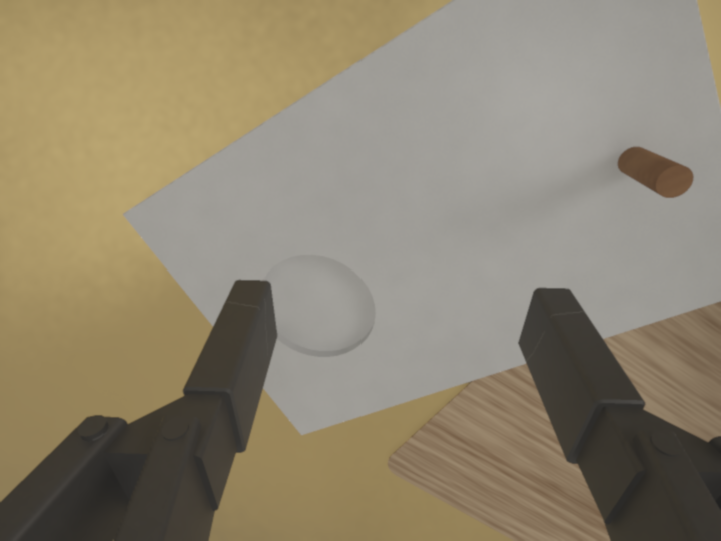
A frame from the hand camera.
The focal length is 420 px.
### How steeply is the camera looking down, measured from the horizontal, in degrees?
62

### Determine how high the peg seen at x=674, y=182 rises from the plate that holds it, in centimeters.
3

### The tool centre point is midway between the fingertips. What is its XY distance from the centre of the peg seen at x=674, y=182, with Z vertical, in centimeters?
8

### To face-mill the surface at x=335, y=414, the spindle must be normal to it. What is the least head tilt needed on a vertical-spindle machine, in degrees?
0

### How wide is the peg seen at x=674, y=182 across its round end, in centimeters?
1

